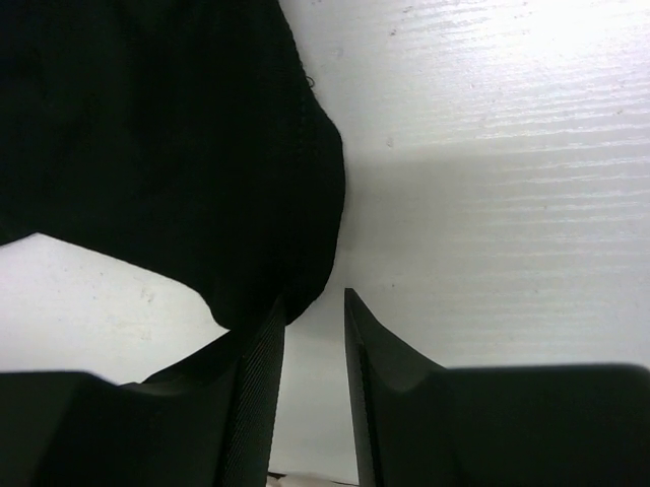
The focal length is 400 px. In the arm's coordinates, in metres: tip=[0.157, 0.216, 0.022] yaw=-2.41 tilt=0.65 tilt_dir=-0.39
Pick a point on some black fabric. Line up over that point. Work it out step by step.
Black fabric: pixel (170, 146)
Spot straight below the gripper: (320, 291)
Error right in the picture ≈ -0.059 m
Error up in the picture ≈ 0.054 m
Picture right, in the arm's axes = (cos(yaw), sin(yaw)) = (cos(-2.41), sin(-2.41)) = (-0.744, -0.668)
Picture up, in the arm's axes = (-sin(yaw), cos(yaw)) = (0.668, -0.744)
Move = error right × picture right + error up × picture up = -0.059 × (-0.744, -0.668) + 0.054 × (0.668, -0.744) = (0.080, -0.001) m
New position = tip + move = (0.157, 0.216) + (0.080, -0.001) = (0.237, 0.215) m
Distance to move = √(0.080² + (-0.001)²) = 0.080 m
Lined up before the move (within 0.02 m)? 0.080 ≥ 0.02, so no
